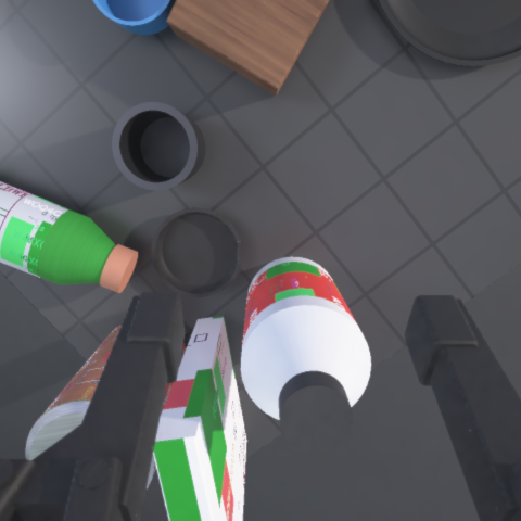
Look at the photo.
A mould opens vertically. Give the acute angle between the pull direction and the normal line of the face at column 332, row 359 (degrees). 57 degrees
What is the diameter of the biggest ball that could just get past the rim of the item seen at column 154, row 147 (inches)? 1.6 in
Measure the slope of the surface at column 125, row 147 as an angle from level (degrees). 89 degrees
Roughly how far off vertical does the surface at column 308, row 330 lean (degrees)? 33 degrees
